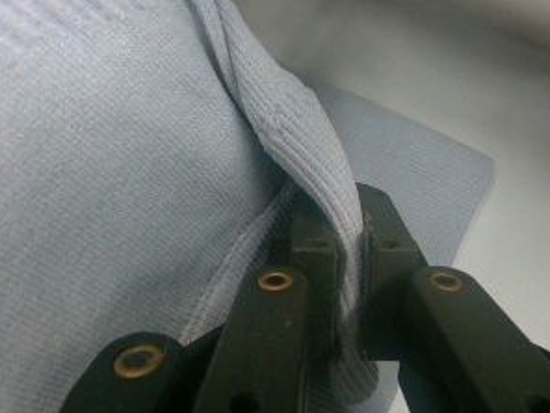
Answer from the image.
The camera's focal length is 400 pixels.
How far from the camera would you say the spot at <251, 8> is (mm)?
Its depth is about 163 millimetres.
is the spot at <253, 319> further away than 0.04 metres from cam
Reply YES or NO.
YES
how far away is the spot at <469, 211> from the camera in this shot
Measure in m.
Estimated at 0.132 metres.
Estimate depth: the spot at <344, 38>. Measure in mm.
The depth is 158 millimetres.
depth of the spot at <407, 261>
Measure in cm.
Approximately 7.8 centimetres.
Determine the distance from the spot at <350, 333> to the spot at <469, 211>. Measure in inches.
That's roughly 2.8 inches.
